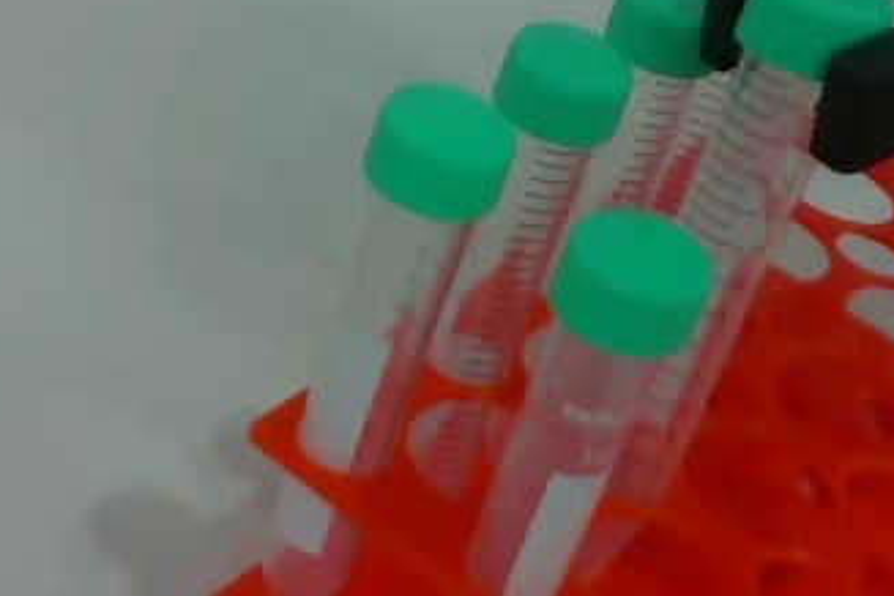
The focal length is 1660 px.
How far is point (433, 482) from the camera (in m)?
0.27
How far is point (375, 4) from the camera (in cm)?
50.0
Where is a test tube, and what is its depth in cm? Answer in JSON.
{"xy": [438, 154], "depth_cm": 22.7}
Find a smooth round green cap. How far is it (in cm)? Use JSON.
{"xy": [561, 91], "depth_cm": 25.1}
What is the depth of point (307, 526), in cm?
27.3
